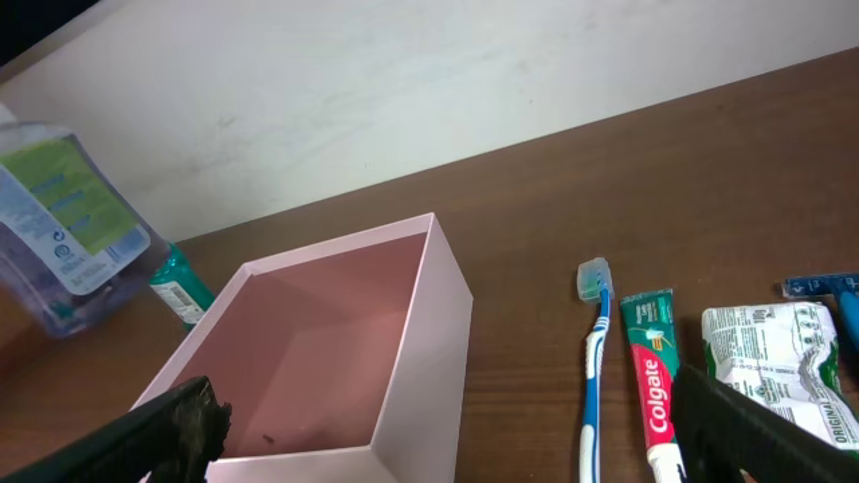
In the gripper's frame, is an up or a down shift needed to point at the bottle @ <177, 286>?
Down

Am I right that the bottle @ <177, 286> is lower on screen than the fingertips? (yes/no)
No

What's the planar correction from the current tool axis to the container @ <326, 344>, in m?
Left 0.095 metres, down 0.189 metres

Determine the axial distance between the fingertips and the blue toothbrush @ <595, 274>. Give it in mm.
Around 216 millimetres

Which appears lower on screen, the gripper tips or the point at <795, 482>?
The point at <795, 482>

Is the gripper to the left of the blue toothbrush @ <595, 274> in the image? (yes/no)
Yes

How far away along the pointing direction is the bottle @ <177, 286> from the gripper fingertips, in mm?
Around 302 millimetres

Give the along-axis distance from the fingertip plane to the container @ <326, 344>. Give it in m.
Around 0.261 metres

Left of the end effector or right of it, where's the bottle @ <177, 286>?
Left

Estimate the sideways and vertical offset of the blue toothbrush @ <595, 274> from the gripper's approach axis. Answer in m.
Right 0.126 metres, down 0.088 metres

